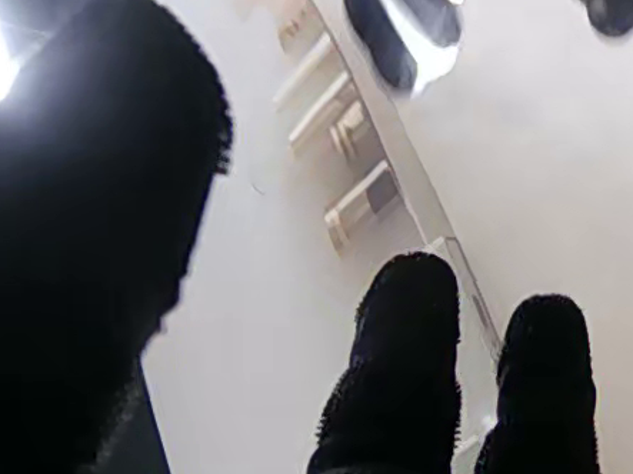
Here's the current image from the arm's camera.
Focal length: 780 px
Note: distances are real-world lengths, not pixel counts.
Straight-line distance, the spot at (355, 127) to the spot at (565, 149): 28 cm.
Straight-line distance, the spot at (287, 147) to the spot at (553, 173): 39 cm.
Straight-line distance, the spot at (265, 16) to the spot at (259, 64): 7 cm.
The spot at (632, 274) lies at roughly 64 cm from the camera.
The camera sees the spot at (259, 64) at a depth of 107 cm.
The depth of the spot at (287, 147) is 100 cm.
